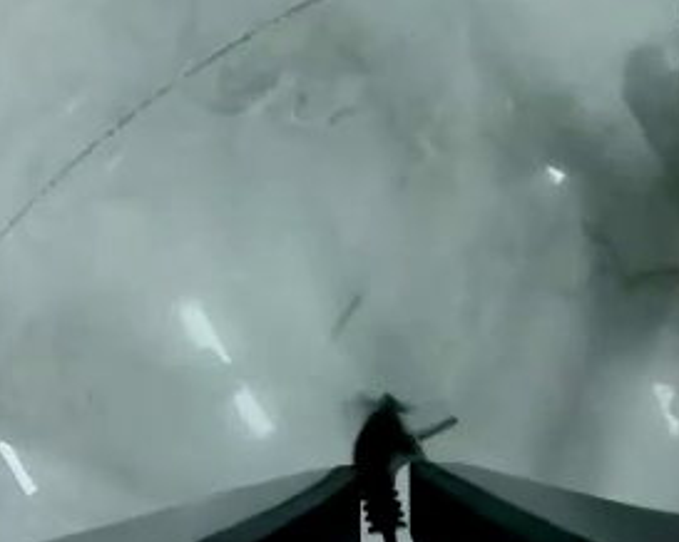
the grey floor located at column 324, row 85 distance from viewpoint (mm) = 143
depth reading for the spot at column 508, row 438 (mm) = 143
the spot at column 344, row 165 depth estimate (mm) = 144
the spot at column 205, row 257 z distance from camera (mm) = 147
measured distance the spot at column 491, row 244 to the grey floor located at column 324, row 85 (mm) = 92
